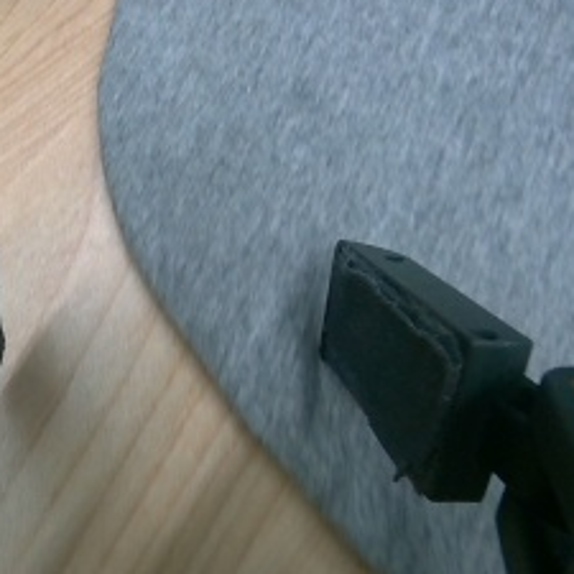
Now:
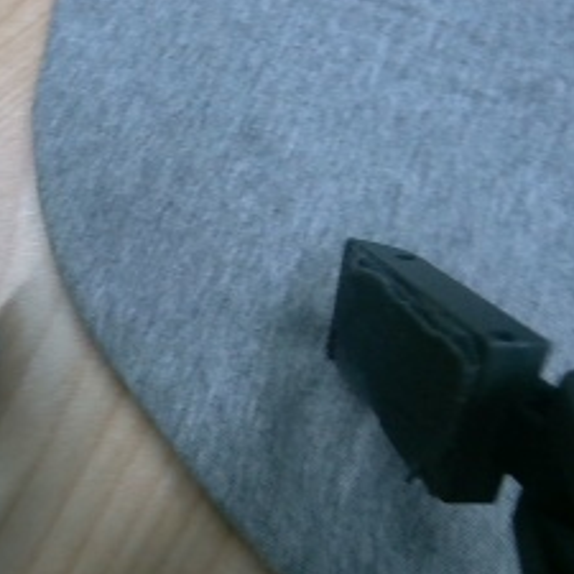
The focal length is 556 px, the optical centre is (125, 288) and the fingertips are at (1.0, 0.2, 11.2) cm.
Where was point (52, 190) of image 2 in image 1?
[113, 156]
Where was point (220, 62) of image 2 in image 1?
[273, 34]
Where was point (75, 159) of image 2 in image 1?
[134, 128]
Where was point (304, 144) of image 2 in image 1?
[354, 105]
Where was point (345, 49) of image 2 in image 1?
[395, 21]
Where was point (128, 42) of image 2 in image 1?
[185, 21]
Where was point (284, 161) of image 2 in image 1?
[336, 118]
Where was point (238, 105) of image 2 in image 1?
[290, 69]
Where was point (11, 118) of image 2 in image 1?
[88, 96]
